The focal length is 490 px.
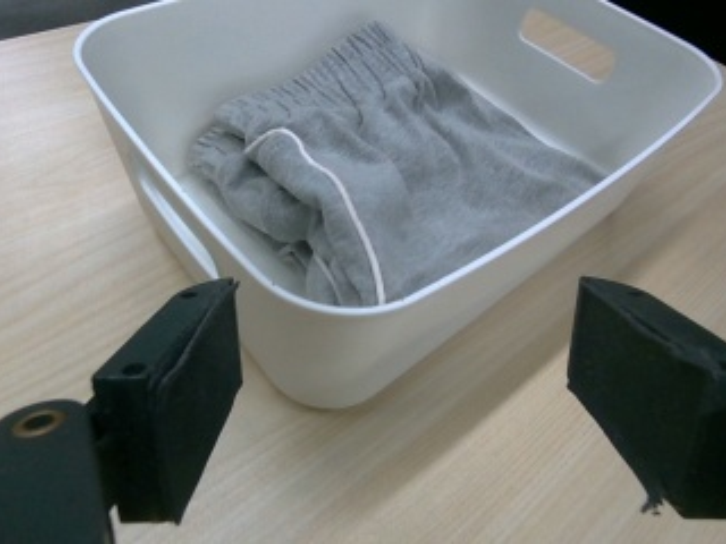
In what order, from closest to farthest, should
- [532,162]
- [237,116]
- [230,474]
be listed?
[230,474] < [237,116] < [532,162]

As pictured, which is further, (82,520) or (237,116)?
(237,116)

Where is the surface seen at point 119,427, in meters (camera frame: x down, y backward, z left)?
(0.021, -0.065, 0.033)

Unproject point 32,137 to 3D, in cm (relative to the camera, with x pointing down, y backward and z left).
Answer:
(-8.5, -30.7, 20.8)

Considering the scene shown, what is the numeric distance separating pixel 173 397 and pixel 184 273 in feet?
0.65

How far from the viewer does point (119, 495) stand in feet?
0.22

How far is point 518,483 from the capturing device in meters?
0.21

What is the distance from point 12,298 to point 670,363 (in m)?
0.27

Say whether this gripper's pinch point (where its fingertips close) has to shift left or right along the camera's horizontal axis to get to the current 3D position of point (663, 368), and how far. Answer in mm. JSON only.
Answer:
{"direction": "right", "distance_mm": 33}

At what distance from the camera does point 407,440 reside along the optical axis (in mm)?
215

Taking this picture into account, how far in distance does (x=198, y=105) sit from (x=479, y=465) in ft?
0.78

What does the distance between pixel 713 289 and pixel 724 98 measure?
0.25m

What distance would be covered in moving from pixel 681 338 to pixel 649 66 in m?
0.27

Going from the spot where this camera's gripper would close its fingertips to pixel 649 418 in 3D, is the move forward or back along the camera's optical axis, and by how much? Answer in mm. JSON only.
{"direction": "back", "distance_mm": 37}

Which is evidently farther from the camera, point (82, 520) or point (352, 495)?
point (352, 495)

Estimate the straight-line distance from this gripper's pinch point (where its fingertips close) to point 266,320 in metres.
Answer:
0.07

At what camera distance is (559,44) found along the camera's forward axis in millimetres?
463

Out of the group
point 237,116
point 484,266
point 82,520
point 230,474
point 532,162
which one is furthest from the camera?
point 532,162

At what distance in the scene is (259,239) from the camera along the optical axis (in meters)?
0.27

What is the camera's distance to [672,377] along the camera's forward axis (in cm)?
7.0

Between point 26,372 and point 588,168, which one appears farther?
point 588,168

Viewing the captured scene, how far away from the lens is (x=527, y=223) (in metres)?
0.28

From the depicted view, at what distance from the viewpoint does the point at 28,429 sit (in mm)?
63

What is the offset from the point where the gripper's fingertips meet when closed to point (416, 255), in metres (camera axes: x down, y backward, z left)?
(-0.014, -0.112, -0.013)

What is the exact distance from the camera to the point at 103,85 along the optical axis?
8.85 inches

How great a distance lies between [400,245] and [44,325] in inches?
6.72

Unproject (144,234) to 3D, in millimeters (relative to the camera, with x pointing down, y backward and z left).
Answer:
(-21, -270, 120)
